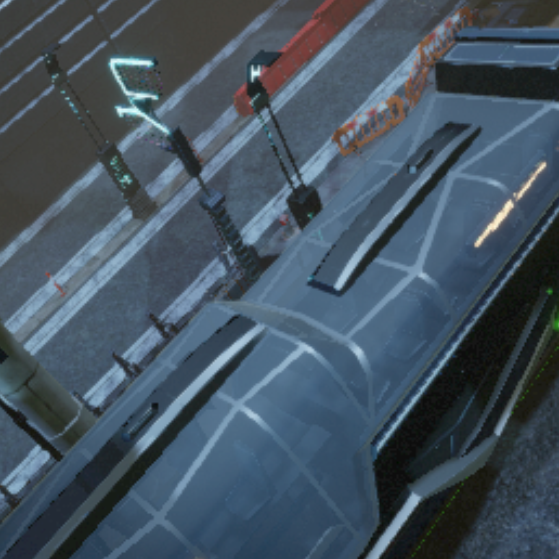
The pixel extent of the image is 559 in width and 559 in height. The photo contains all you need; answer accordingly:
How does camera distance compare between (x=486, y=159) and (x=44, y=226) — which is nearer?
(x=486, y=159)

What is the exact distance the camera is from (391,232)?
9384 millimetres

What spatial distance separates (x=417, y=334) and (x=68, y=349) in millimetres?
10847

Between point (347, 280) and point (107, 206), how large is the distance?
48.1ft

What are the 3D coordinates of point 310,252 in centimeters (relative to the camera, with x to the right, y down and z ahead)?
(61, -55, 1515)

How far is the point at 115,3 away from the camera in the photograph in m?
23.3

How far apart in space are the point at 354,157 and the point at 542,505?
10.2 m

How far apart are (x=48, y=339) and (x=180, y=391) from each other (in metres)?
11.8

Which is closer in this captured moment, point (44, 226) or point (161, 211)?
point (161, 211)

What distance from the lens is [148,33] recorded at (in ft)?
80.4

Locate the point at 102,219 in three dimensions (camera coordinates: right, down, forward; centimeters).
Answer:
(-564, -184, 2153)

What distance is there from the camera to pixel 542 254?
10296 millimetres

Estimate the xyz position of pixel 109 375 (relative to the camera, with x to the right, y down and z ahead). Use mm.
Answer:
(-4138, 2346, 16285)

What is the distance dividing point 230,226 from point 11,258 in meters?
11.3

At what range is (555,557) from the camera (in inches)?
439

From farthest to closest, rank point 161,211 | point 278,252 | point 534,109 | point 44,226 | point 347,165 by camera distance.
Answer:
1. point 44,226
2. point 161,211
3. point 347,165
4. point 278,252
5. point 534,109

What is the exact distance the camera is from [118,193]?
2232 centimetres

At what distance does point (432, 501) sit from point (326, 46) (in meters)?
17.7

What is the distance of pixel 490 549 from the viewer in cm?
1157

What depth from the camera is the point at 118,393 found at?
1575 centimetres

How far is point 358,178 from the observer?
18068 mm

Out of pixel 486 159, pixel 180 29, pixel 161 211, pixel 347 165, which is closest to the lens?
pixel 486 159
